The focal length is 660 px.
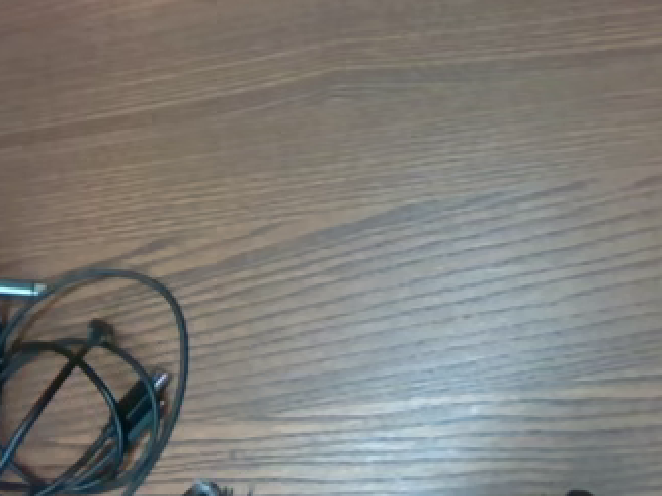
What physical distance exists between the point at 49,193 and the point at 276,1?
0.669 feet

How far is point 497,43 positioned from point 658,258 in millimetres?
176

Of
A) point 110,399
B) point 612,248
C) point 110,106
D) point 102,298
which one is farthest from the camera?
point 110,106

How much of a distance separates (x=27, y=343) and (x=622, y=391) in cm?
36.7

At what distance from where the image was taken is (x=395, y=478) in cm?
36.7

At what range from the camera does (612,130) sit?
1.311 feet

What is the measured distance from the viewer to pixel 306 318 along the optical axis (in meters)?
0.405

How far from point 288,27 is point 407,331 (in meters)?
0.229

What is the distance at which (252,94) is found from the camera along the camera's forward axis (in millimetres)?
459

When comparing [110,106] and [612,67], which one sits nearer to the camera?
[612,67]

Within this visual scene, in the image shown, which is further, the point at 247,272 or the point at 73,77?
the point at 73,77

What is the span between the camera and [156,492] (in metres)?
0.393

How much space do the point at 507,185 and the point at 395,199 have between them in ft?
0.230

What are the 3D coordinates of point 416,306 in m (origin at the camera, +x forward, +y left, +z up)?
(0.393, -0.052, -0.036)

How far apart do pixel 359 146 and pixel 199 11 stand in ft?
0.528

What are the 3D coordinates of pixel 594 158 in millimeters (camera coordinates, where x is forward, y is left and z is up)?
(397, -164, 56)

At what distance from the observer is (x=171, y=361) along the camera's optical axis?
0.415m

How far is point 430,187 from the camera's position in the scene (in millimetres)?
413

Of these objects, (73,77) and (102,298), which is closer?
(102,298)

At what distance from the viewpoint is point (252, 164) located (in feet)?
1.453

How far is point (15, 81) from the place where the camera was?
50.0cm

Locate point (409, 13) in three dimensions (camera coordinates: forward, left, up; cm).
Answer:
(45.3, -5.5, 16.0)

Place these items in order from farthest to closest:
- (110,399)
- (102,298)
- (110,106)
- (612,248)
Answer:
1. (110,106)
2. (102,298)
3. (110,399)
4. (612,248)
